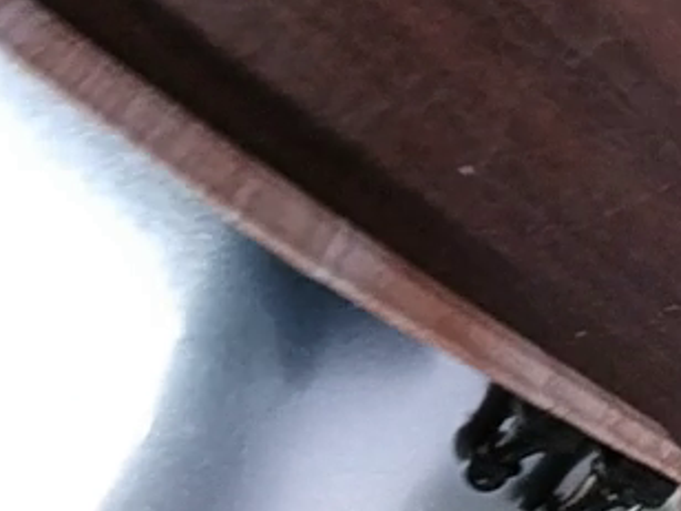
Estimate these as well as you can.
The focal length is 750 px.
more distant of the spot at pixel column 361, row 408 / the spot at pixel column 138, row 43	the spot at pixel column 361, row 408
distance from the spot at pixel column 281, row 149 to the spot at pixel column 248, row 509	3 in
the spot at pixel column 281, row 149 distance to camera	4 in
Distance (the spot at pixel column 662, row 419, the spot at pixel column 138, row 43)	4 in
